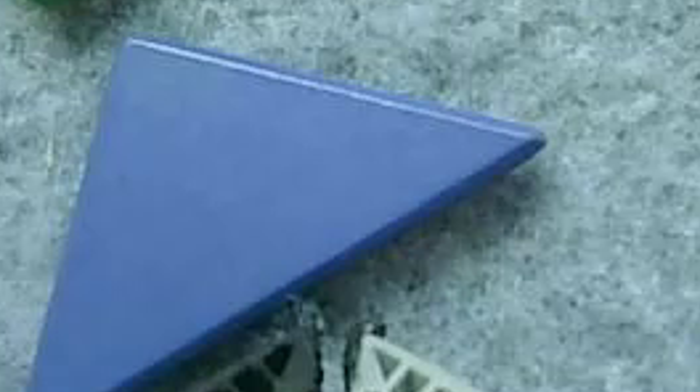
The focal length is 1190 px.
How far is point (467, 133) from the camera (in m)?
0.126
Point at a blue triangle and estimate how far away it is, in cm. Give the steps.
Location: (242, 176)
Endpoints: (131, 41), (284, 298)
Apparent size = √((284 − 131)² + (298 − 41)²) = 299 px
Physical size ≈ 3.3 cm
Distance = focal length × physical size ÷ apparent size = 1190 × 3.3 ÷ 299 = 13.1 cm
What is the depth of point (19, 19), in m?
0.142
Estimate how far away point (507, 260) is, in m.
0.134
